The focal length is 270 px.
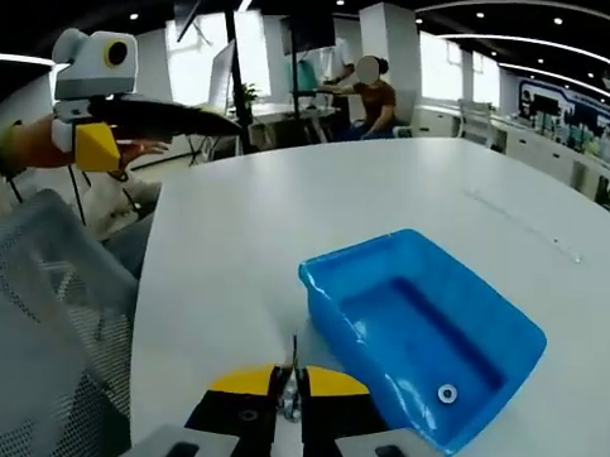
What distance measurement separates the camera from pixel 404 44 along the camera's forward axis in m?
3.031

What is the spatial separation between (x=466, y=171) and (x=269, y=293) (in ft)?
1.967

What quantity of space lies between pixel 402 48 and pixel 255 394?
167.72 inches

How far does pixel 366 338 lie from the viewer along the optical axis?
7.72 inches

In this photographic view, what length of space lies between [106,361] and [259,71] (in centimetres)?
440.1

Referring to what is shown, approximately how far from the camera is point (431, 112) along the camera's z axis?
9.196 ft

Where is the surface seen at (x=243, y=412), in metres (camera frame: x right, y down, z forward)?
(-0.017, 0.054, 0.063)

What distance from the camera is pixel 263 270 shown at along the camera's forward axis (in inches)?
11.08

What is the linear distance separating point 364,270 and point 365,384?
0.345 ft

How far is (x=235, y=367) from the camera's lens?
0.177 meters

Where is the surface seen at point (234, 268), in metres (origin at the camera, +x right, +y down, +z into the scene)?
(-0.078, 0.044, 0.286)

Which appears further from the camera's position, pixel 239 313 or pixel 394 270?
pixel 394 270

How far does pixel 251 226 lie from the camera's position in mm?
366

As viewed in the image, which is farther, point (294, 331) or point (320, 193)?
point (320, 193)

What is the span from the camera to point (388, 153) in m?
0.704

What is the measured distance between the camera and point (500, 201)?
1.402 feet

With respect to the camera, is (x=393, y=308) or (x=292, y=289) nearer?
(x=393, y=308)

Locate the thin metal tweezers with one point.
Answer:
(293, 350)
